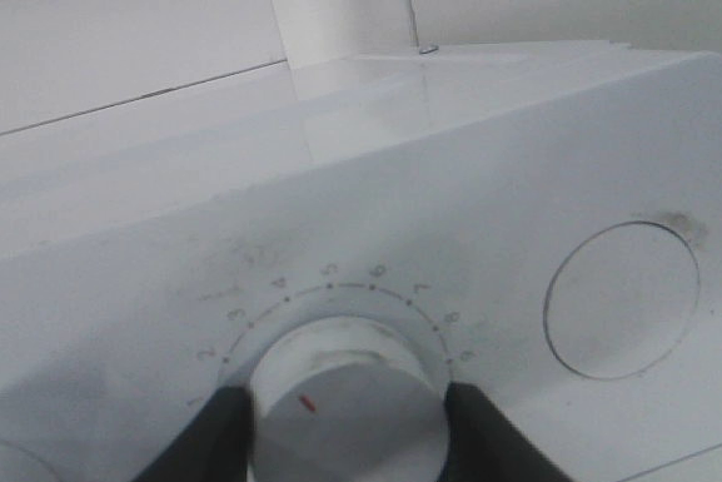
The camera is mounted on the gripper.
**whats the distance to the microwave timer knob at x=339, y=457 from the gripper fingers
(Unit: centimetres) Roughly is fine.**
Close to 1 centimetre.

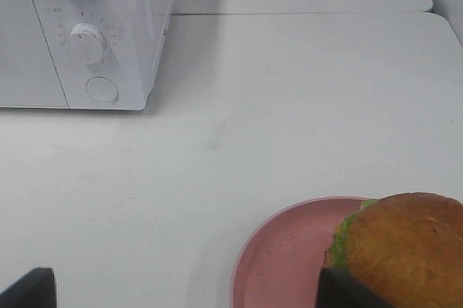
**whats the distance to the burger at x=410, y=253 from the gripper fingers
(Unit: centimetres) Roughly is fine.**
Close to 22 centimetres.

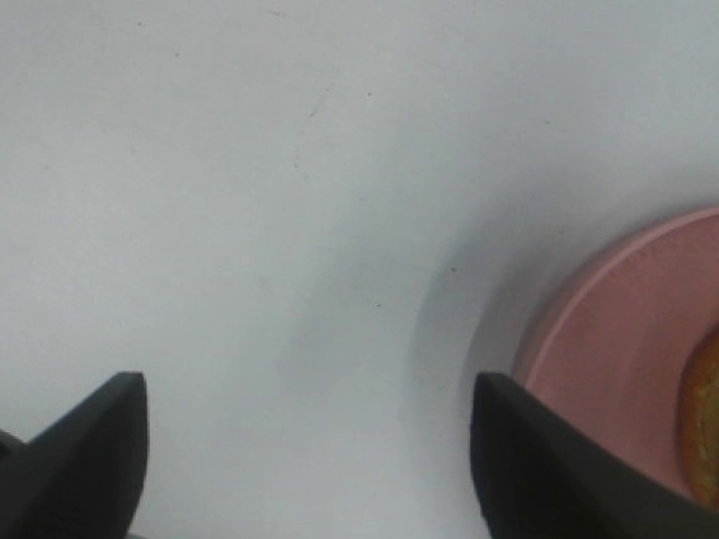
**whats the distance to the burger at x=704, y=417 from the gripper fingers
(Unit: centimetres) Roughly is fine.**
Close to 22 centimetres.

